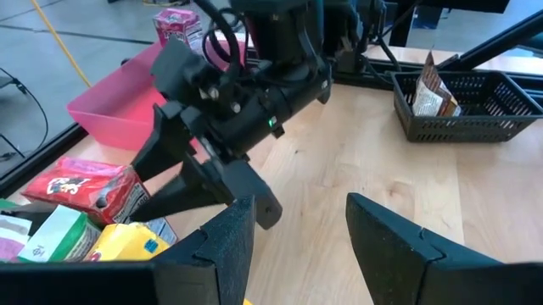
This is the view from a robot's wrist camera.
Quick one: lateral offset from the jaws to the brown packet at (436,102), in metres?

right: 0.194 m

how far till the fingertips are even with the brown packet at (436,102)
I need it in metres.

0.249 m

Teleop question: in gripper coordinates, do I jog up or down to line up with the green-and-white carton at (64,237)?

down

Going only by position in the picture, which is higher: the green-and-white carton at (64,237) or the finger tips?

the finger tips

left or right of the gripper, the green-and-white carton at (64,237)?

left

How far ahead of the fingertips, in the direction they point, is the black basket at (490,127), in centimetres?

23.7 cm

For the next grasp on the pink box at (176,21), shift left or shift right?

left

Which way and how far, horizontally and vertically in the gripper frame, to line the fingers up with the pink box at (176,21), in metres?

left: 0.172 m; up: 0.109 m

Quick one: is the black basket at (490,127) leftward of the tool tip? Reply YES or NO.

NO

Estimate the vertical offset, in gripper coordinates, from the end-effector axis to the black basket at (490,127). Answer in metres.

down: 0.028 m

